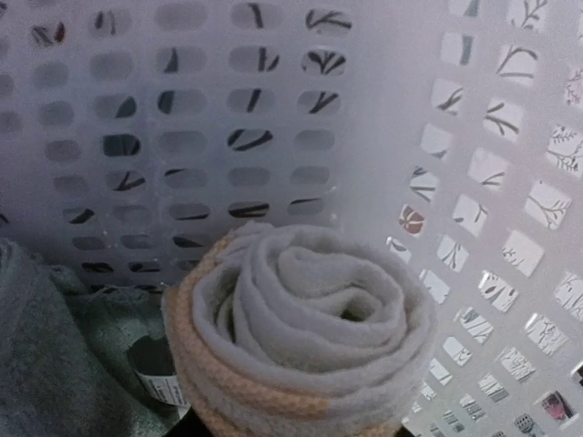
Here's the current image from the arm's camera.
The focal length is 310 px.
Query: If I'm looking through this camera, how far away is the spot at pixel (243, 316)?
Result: 6 centimetres
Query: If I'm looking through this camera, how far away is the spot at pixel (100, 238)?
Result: 8 centimetres
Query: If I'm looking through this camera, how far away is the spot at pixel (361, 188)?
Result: 8 centimetres
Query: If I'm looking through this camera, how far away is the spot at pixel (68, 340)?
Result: 7 centimetres
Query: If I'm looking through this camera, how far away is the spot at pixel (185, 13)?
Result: 5 centimetres
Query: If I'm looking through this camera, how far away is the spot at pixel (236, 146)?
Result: 8 centimetres
